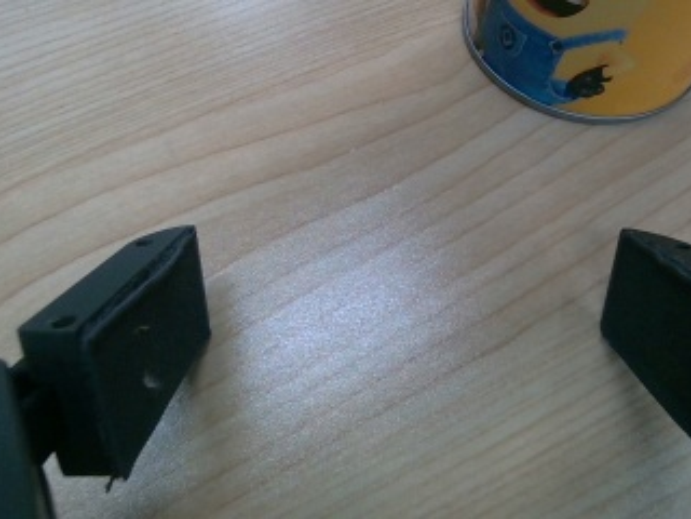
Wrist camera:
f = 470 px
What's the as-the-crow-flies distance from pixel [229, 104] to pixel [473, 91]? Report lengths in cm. They're about 6.5 centimetres apart.
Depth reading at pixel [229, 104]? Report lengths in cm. It's about 12.6 centimetres away.
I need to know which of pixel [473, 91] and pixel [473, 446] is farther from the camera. My answer is pixel [473, 91].
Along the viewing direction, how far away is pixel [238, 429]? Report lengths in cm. I'd say 9.4 centimetres.
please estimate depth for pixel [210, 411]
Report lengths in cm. Depth: 9.5 centimetres.
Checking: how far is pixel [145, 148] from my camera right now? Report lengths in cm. Around 12.1 centimetres.
